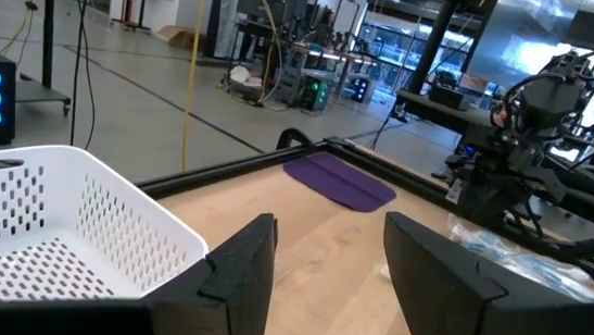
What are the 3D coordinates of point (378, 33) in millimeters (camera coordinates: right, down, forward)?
(1150, -1896, 4942)

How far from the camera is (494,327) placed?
57 mm

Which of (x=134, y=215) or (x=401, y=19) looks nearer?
(x=134, y=215)

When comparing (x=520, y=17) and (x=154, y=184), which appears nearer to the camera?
(x=154, y=184)

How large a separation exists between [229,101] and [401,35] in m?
2.525

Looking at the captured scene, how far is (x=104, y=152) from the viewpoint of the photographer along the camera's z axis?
7.368 feet

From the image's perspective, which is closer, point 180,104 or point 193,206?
point 193,206

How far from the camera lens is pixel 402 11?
4767 millimetres

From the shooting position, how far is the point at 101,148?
2.277 m

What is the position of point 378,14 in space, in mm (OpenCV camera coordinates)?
(1141, -2142, 4898)

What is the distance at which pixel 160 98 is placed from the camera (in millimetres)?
3608

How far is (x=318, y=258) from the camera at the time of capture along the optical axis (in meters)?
0.422

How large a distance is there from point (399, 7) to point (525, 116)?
4.898 metres

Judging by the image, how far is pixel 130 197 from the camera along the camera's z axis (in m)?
0.284

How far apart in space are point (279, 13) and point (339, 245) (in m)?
4.634

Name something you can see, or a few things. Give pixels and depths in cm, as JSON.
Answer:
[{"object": "white perforated basket", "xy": [42, 235], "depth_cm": 31.9}]

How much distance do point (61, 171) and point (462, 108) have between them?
1166 millimetres

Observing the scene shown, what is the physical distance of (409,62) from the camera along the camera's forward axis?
4824 millimetres
